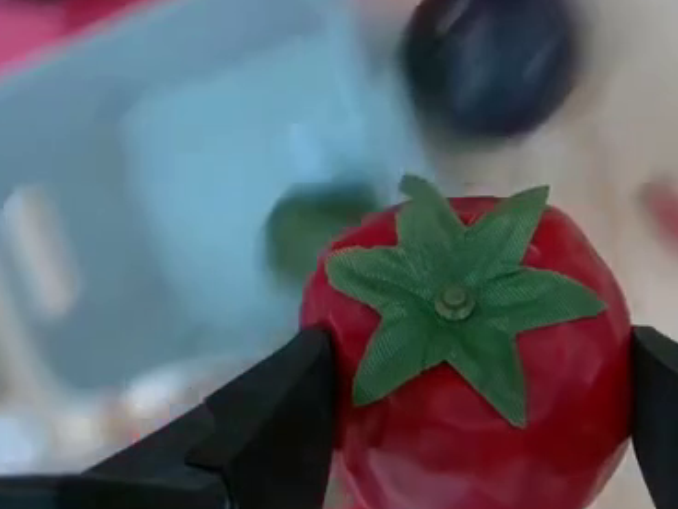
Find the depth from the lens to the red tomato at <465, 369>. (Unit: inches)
3 inches.
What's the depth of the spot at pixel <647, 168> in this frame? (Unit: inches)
9 inches.
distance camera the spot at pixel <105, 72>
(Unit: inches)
10 inches.
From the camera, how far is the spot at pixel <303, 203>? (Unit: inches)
10 inches.
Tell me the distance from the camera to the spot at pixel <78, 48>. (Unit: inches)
9 inches.
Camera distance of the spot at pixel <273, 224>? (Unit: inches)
10 inches.
